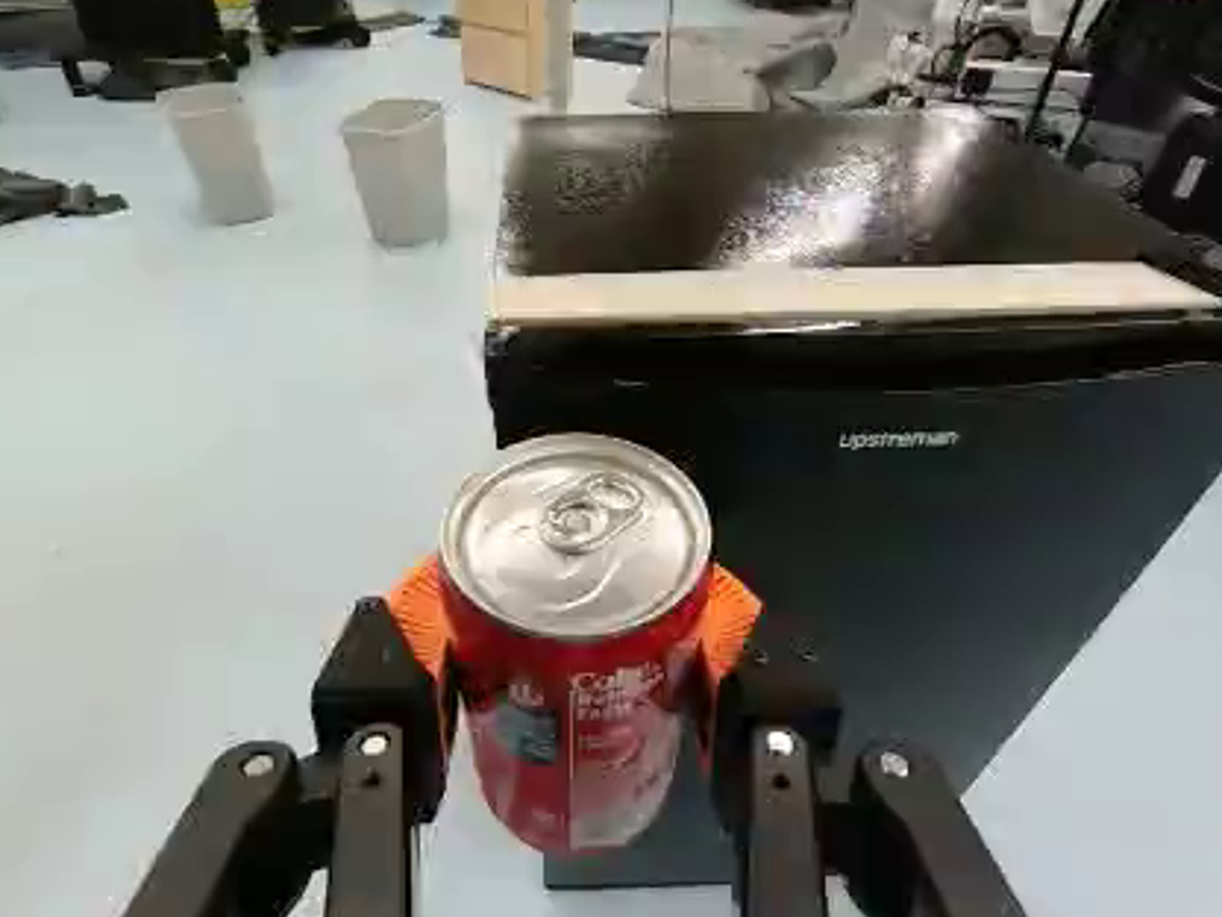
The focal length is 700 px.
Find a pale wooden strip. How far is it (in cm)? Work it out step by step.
Location: (897, 292)
Edges: (491, 299), (1199, 288)
Size in pixels = √((1199 - 491)² + (299 - 288)²) = 708 px
Physical size ≈ 42.7 cm
Distance = focal length · physical size / size in pixels = 700 · 42.7 / 708 = 42.2 cm
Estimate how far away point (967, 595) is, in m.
0.517
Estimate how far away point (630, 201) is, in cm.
54.0
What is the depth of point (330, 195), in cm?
264.8
